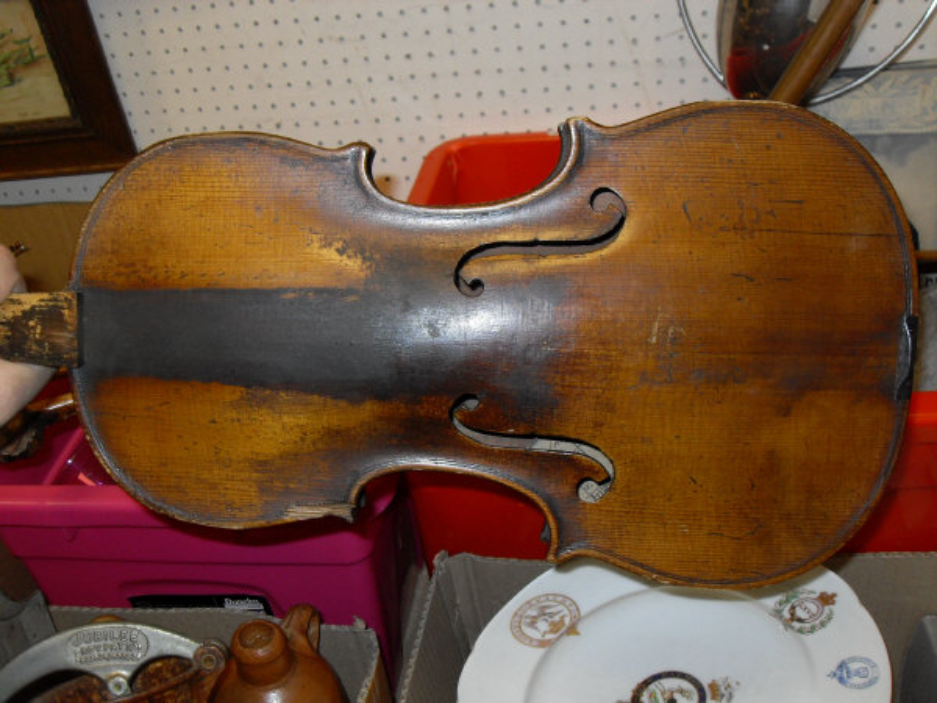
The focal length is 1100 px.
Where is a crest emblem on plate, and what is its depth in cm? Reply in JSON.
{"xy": [544, 619], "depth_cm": 55.7}
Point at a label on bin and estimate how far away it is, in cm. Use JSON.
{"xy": [205, 602], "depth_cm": 60.9}
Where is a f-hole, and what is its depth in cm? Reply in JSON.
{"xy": [545, 244], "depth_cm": 46.6}
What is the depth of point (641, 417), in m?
0.460
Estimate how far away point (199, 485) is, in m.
0.485
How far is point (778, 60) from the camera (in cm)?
57.3
